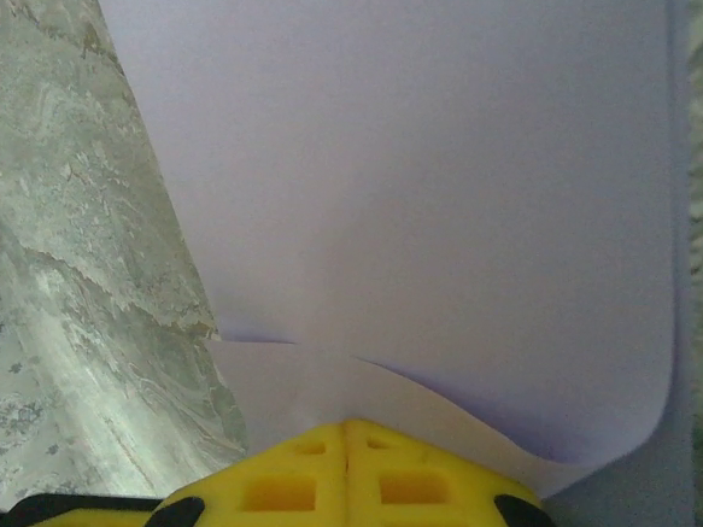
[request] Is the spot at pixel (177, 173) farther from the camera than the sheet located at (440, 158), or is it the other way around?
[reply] the spot at pixel (177, 173)
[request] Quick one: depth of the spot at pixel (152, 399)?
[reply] 0.196 m
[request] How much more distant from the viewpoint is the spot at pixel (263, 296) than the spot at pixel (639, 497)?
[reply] 0.045 m
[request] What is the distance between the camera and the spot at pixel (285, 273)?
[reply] 0.091 m
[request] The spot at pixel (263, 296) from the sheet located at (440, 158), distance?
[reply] 0.055 m
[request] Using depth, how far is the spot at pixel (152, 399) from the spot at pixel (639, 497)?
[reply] 0.186 m
